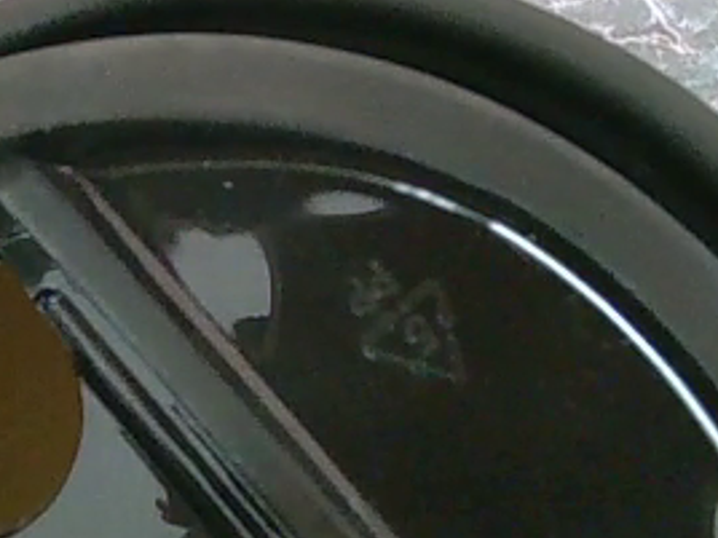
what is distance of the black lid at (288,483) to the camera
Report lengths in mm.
That's 66 mm.
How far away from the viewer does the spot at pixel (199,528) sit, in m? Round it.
Maybe 0.07 m.
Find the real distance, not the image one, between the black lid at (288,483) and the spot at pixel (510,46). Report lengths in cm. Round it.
Around 3 cm.
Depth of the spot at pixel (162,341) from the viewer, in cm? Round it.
Somewhere near 7 cm.
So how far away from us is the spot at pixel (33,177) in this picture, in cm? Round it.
Close to 7 cm.
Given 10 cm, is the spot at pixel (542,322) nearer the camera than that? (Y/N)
Y.
